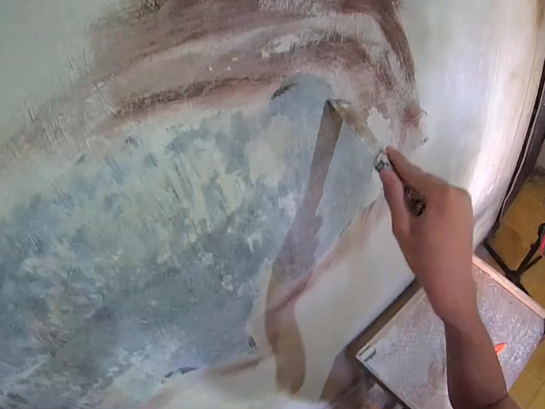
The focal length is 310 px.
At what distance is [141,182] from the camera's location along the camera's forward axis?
249 millimetres

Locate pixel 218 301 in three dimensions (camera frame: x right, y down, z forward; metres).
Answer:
(-0.073, 0.125, 0.388)

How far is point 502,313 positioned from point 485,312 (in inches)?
2.42

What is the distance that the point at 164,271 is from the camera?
311mm

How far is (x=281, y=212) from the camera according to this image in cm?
37.8

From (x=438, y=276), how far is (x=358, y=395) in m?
1.36

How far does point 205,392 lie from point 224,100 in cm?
50.7

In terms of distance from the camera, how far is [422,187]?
0.26m

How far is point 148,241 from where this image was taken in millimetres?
282

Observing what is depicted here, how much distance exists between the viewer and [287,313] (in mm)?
525

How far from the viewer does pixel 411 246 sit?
24.6cm

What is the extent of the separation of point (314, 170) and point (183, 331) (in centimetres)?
27.1

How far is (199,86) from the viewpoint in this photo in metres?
0.24

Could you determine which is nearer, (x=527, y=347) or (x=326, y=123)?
(x=326, y=123)

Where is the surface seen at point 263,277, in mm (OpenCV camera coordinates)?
(-13, 101, 424)

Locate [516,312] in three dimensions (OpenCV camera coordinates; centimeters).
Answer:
(76.6, 33.4, 70.4)

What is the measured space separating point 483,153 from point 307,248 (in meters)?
0.71

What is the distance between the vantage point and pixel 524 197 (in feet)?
5.62

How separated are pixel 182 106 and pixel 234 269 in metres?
0.21

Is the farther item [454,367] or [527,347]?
[527,347]
